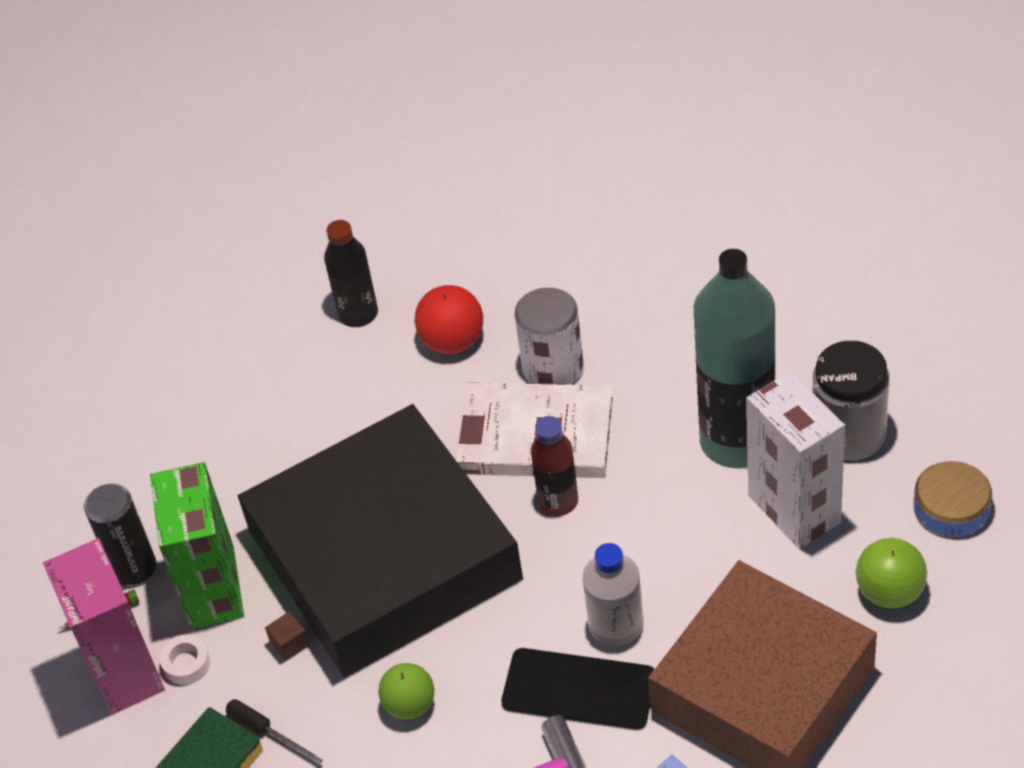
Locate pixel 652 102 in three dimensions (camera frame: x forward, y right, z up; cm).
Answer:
(288.1, 18.6, 37.3)

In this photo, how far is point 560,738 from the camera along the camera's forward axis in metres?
2.27

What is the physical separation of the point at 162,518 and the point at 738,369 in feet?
2.10

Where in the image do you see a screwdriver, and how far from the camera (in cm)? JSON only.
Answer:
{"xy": [260, 724], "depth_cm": 232.1}

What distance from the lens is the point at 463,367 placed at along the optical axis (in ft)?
8.62

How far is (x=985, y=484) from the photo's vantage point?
240.6cm

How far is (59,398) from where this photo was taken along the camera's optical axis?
265.9 centimetres

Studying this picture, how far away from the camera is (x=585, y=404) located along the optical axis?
8.352 feet

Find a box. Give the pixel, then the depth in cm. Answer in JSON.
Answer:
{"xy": [795, 459], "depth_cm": 229.9}

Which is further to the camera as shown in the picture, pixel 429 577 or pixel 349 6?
pixel 349 6

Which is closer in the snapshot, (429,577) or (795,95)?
(429,577)

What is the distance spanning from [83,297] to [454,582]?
2.317ft

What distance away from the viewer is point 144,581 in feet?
8.10

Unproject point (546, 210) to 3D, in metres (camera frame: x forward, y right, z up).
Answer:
(2.777, 0.044, 0.222)

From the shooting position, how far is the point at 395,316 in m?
2.69

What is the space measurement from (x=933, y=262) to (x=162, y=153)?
102.7 centimetres

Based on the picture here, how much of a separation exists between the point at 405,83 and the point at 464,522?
79.5cm

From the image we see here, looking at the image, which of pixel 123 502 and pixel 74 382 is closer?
pixel 123 502

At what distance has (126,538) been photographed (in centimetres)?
240.2
